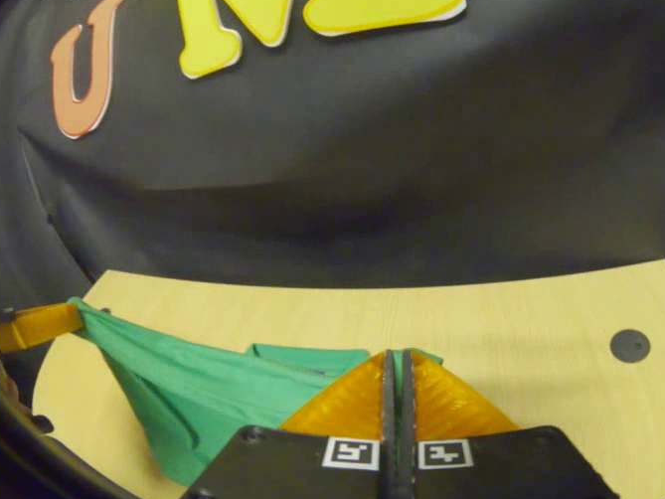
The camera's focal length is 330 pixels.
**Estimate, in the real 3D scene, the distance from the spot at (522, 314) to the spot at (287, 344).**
28.5 cm.

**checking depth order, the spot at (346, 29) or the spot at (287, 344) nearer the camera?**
The spot at (346, 29).

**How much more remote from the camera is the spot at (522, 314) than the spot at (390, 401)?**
21.9 cm.

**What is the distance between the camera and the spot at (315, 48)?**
25.4 cm.

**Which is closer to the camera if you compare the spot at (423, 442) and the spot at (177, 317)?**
The spot at (423, 442).

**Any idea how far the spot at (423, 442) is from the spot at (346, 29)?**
33.0 cm.

